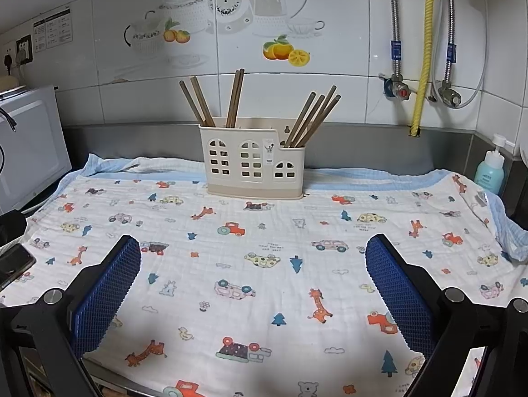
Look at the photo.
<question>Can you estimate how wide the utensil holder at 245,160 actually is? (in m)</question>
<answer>0.189 m.</answer>
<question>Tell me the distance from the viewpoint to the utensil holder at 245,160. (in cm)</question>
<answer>51.6 cm.</answer>
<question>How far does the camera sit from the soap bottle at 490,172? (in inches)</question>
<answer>16.4 in.</answer>
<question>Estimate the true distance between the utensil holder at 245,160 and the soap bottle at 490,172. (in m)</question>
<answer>0.511 m.</answer>
